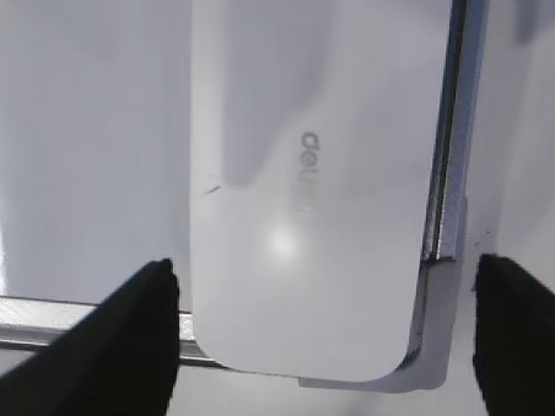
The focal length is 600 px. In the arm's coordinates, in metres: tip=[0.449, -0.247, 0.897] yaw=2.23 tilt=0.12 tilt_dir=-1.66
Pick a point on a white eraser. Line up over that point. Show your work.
White eraser: at (316, 133)
Where the gripper would land: (333, 220)
Offset right in the image ≈ -0.004 m
Offset up in the image ≈ 0.024 m
Image right, in the arm's axes = (cos(yaw), sin(yaw)) = (cos(2.23), sin(2.23)) = (-0.612, 0.790)
Image up, in the arm's axes = (-sin(yaw), cos(yaw)) = (-0.790, -0.612)
Move = offset right × image right + offset up × image up = -0.004 × (-0.612, 0.790) + 0.024 × (-0.790, -0.612) = (-0.017, -0.018) m
New position = tip + move = (0.449, -0.247) + (-0.017, -0.018) = (0.432, -0.265) m
Length of the move = √((-0.017)² + (-0.018)²) = 0.025 m
Lined up before moving (within 0.02 m)? 0.025 ≥ 0.02, so no
